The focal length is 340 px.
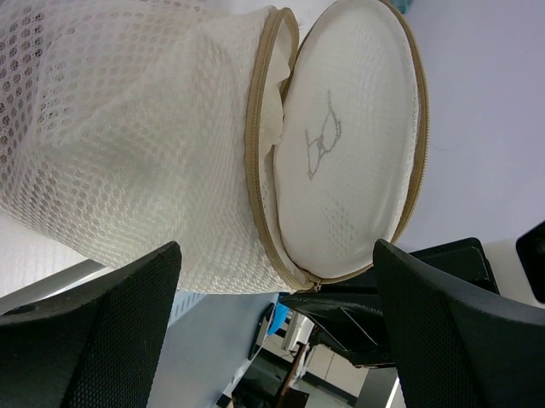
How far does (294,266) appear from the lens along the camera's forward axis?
0.535 ft

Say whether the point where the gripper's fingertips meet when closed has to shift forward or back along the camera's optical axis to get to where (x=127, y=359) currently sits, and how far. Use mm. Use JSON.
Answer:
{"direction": "back", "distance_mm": 52}

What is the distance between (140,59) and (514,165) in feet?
2.413

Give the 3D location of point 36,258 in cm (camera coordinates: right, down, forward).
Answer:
(-14.1, 3.1, 19.2)

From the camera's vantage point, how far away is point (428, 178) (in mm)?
721

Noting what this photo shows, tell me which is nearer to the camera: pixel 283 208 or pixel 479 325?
pixel 479 325

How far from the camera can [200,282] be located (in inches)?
6.49

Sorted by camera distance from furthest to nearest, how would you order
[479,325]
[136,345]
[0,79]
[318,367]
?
1. [318,367]
2. [0,79]
3. [136,345]
4. [479,325]

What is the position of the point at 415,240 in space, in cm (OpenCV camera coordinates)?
(31.6, 8.1, 76.3)

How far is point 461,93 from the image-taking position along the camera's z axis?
665 millimetres

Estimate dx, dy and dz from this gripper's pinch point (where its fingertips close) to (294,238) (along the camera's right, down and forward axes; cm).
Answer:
(1.0, -0.3, 1.4)

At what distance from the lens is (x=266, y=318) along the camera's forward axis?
0.867m

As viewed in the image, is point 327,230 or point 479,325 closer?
point 479,325

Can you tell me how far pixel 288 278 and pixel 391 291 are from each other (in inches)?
1.99

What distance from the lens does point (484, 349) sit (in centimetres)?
6.8

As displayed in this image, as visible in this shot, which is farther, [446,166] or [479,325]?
[446,166]

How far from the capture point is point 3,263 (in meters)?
0.176

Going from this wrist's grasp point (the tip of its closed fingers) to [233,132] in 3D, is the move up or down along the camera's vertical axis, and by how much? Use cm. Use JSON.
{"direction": "up", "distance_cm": 5.0}

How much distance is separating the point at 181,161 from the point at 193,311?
0.338m

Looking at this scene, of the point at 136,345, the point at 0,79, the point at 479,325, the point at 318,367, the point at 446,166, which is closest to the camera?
the point at 479,325

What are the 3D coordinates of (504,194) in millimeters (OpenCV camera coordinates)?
(462, -24, 671)

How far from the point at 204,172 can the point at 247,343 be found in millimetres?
752

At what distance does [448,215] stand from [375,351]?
588mm

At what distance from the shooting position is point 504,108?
0.642m

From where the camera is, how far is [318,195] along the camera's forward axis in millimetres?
158

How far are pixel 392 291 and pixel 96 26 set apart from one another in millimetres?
166

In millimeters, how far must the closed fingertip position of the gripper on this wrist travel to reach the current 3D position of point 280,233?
16
